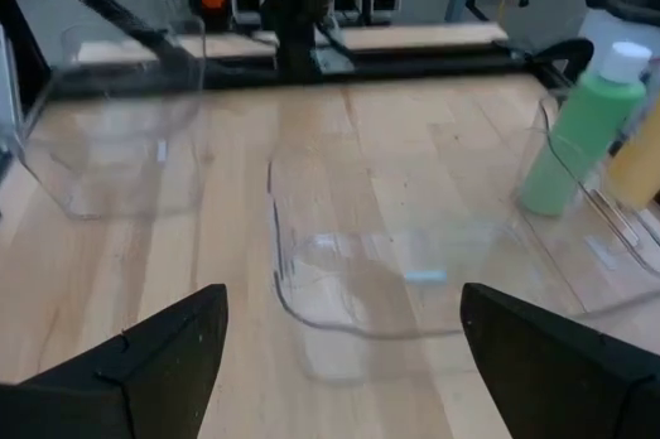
**Question:** Where does the yellow bottle at (654, 153) sit laterally compared with the fingertips, in meters? Use signs: + is right.
**Answer:** 0.318

**Question:** Is the white cap at (626, 61) less than 0.1 m away from the gripper tips or not? Reply YES or NO.
**Answer:** NO

**Question:** Based on this wrist cam shot, is the green bottle at (607, 93) left of where the TCP is now? Reply YES or NO.
**Answer:** NO

**Question:** If I want the jaws centered on the green bottle at (607, 93) vertically in the wrist view, how far up or down do I go, in meters? Count down as positive.
**Answer:** -0.044

